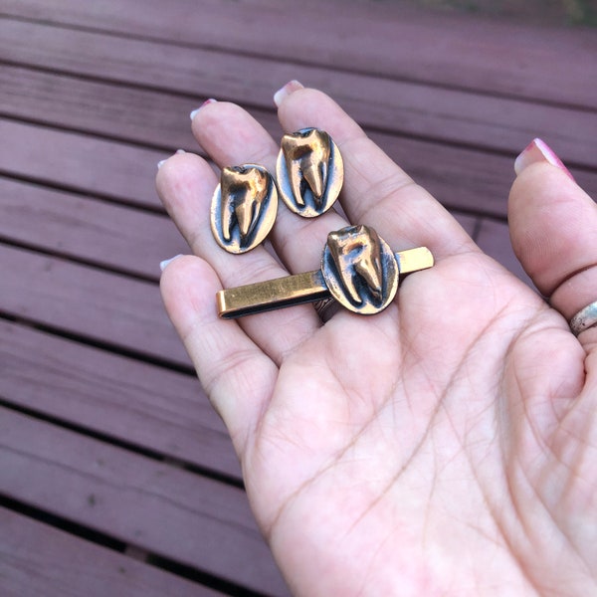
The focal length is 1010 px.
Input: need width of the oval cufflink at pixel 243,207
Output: 0.017 metres
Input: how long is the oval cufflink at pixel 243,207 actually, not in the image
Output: 0.024 metres
